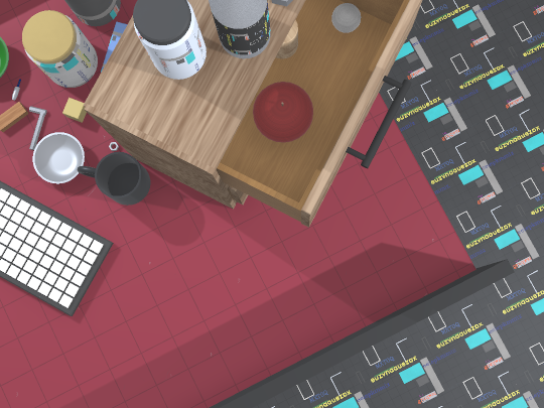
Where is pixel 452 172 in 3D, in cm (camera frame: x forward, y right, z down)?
(221.6, 47.1, -8.1)

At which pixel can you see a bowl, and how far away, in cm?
[58, 157], 134.2 cm

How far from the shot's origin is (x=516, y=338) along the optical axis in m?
2.153

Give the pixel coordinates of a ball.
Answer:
[346, 17]

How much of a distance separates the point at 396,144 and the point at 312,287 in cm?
25.9

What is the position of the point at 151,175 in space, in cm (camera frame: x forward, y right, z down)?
(133.7, -19.0, -4.5)

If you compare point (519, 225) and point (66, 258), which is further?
point (519, 225)

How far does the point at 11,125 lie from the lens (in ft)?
4.437

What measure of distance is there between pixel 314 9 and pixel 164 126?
1.025ft

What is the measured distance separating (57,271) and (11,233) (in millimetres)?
96

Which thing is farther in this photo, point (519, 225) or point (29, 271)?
point (519, 225)

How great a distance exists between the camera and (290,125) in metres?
1.103

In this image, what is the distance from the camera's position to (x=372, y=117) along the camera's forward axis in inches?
52.65

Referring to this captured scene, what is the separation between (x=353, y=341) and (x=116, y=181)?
461mm

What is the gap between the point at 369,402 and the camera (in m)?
2.144

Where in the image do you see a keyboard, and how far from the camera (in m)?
(15,236), 1.313 m

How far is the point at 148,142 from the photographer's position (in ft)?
3.355

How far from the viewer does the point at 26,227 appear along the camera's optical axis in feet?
4.314

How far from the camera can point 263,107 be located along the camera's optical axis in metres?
1.106
